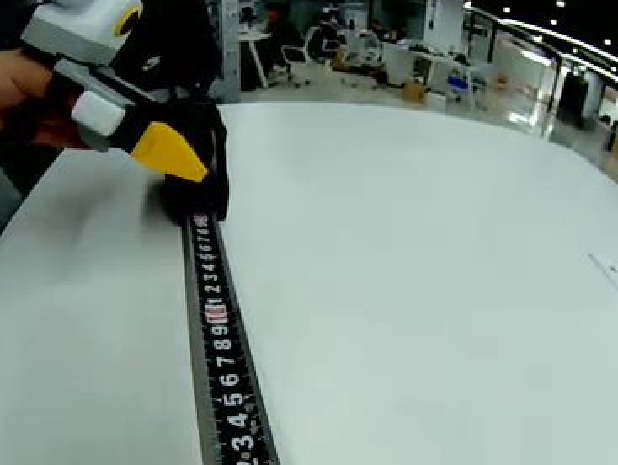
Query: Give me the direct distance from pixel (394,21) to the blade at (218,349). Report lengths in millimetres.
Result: Approx. 5846 mm
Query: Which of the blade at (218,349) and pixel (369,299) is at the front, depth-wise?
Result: The blade at (218,349)
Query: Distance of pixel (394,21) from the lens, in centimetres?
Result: Approx. 471.5 cm
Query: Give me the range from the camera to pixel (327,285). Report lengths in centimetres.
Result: Approx. 21.6 cm
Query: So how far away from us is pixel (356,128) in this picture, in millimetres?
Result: Approx. 504 mm
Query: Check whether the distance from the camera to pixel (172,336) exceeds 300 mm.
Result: No
